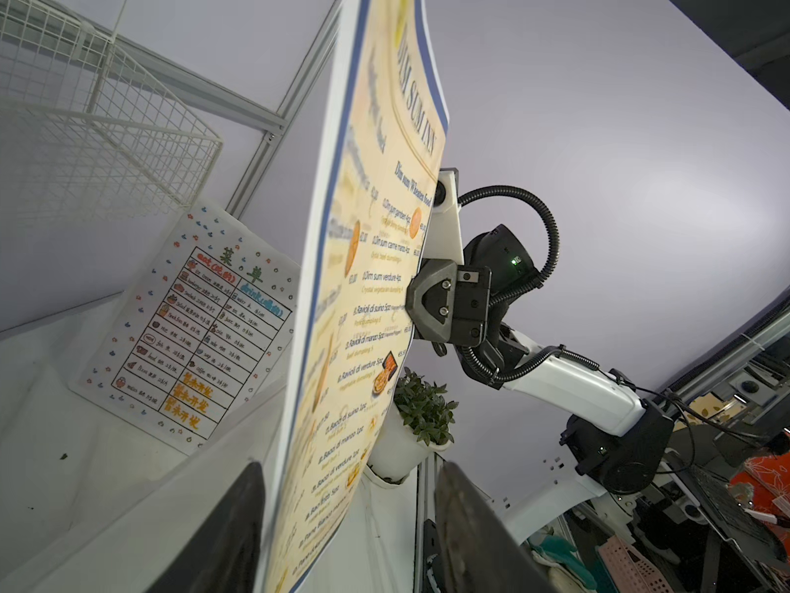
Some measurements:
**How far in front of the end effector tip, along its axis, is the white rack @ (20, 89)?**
278 millimeters

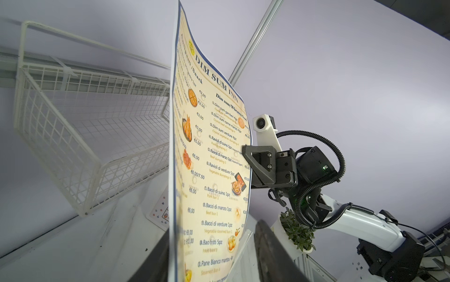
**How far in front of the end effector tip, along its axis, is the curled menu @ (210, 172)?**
98 millimeters

